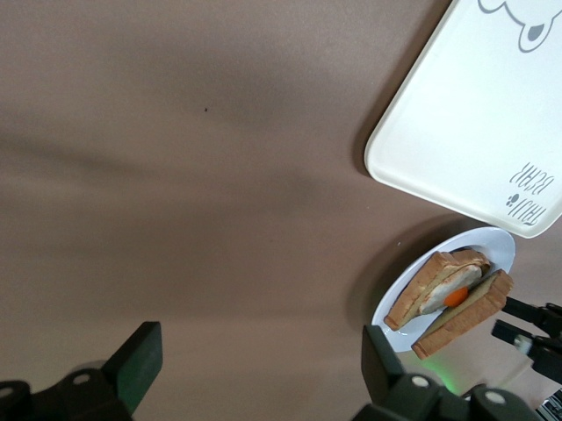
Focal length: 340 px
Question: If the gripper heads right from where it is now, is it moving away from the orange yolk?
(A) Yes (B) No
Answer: B

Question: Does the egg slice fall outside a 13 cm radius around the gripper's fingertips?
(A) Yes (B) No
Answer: A

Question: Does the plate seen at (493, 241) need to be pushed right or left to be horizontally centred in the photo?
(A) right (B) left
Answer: B

